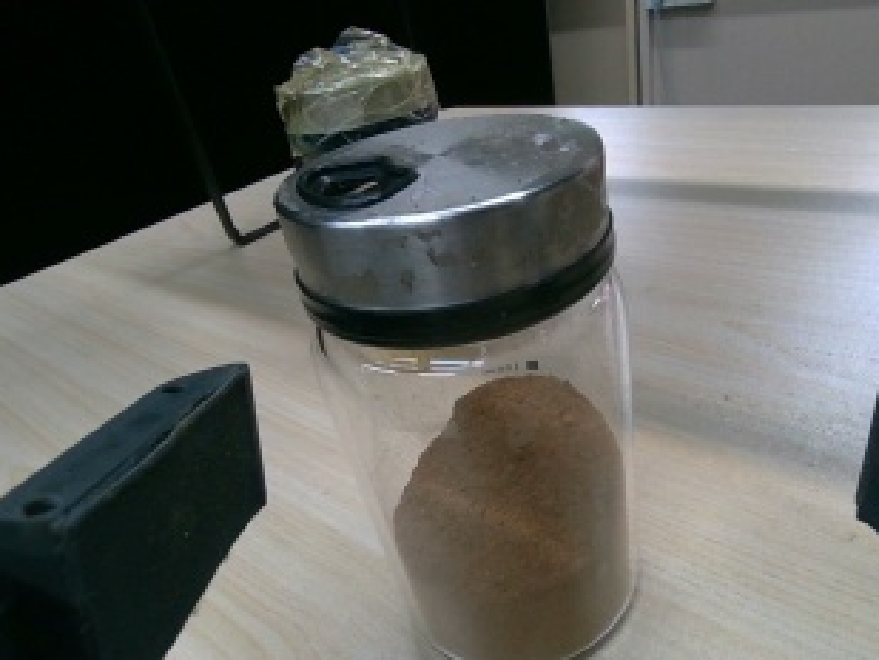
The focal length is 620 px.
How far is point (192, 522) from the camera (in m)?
0.075
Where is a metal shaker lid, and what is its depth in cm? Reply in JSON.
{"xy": [445, 220], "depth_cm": 8.2}
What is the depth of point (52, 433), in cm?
24.9
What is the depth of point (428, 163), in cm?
10.0
